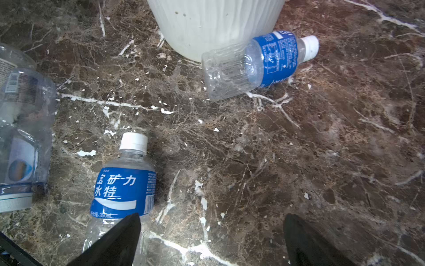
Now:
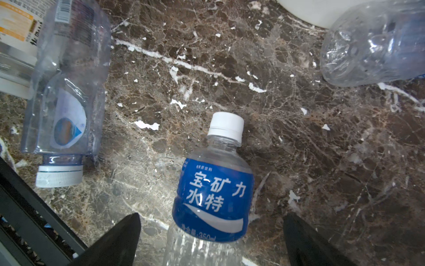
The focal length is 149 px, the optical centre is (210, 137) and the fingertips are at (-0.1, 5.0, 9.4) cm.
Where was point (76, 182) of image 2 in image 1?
[24, 205]
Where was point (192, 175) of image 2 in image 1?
[99, 177]
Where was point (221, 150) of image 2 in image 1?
[129, 158]
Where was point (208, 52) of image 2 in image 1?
[130, 92]
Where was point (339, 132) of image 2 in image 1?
[225, 131]
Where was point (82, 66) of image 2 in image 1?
[35, 117]
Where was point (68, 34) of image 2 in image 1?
[15, 99]
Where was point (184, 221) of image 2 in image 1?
[92, 209]
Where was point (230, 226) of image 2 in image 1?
[123, 205]
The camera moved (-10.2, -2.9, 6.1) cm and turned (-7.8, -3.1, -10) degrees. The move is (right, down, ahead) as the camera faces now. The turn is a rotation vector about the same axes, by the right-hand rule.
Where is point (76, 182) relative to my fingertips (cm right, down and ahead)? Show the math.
In image 1: (24, 205)
Lens distortion: small
Without the rotation = (24, 205) rotated by (7.8, 3.1, 10) degrees = (43, 150)
Disparity in x = 43 - 76 = -33 px
Pixels from centre = 43 - 210 = -167 px
Depth = (focal length * move right - pixels from centre * move ahead) / disparity = (149 * (-10.2) - (-167) * 6.1) / (-33) = (-1519.8 - (-1018.7)) / (-33) = -501.1 / (-33) = 15.2 cm
Right of the camera ≈ -13.7 cm
Down from the camera ≈ 4.3 cm
Offset = (right, down, depth) - fingertips = (-13.7, 4.3, 15.2) - (-0.1, 5.0, 9.4) = (-13.6, -0.7, 5.8) cm
Between the fingers? no
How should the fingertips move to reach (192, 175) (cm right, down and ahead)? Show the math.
In image 1: (99, 177)
Lens distortion: small
Without the rotation = (99, 177) rotated by (7.8, 3.1, 10) degrees = (110, 137)
Disparity in x = 110 - 192 = -82 px
Pixels from centre = 110 - 210 = -100 px
Depth = (focal length * move right - pixels from centre * move ahead) / disparity = (149 * (-10.2) - (-100) * 6.1) / (-82) = (-1519.8 - (-610)) / (-82) = -909.8 / (-82) = 11.1 cm
Right of the camera = (x - centre x) * depth / focal length = (192 - 210) * 11.1 / 149 = -1.3 cm
Down from the camera = (y - centre y) * depth / focal length = (175 - 137) * 11.1 / 149 = 2.8 cm
Offset = (right, down, depth) - fingertips = (-1.3, 2.8, 11.1) - (-0.1, 5.0, 9.4) = (-1.2, -2.2, 1.7) cm
Between the fingers? no
